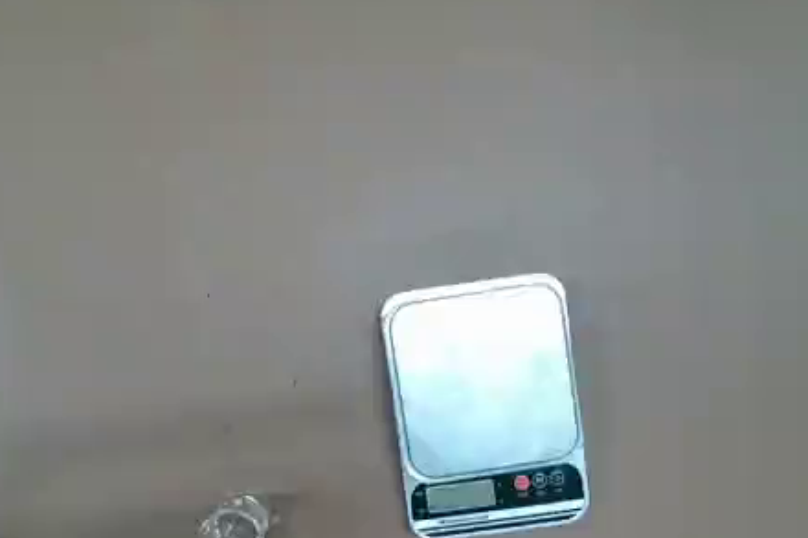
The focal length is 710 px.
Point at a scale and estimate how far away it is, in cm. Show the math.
Position in the image: (480, 349)
Edges: (469, 282), (503, 532)
Apparent span = √((503 - 469)² + (532 - 282)²) = 252 px
Physical span ≈ 20.7 cm
Distance from the camera = focal length × physical span / apparent span = 710 × 20.7 / 252 = 58.3 cm
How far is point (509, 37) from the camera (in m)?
0.571
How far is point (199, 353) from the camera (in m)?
0.591
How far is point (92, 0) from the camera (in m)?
0.573
